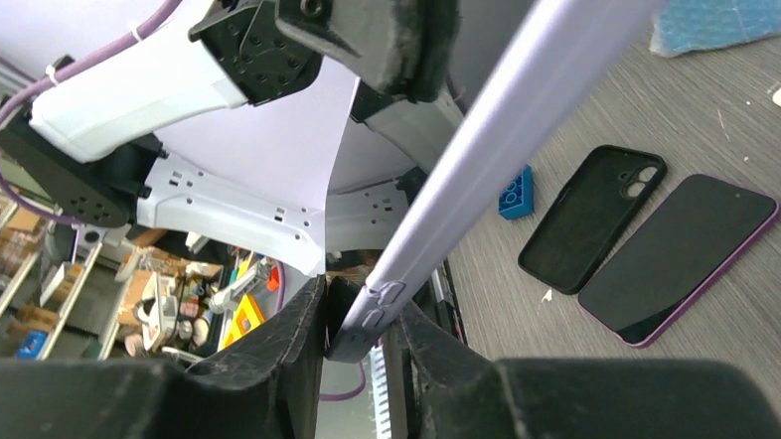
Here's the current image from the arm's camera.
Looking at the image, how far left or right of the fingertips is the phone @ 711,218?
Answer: 0.277 metres to the right
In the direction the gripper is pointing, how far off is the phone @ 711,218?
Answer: 0.144 metres
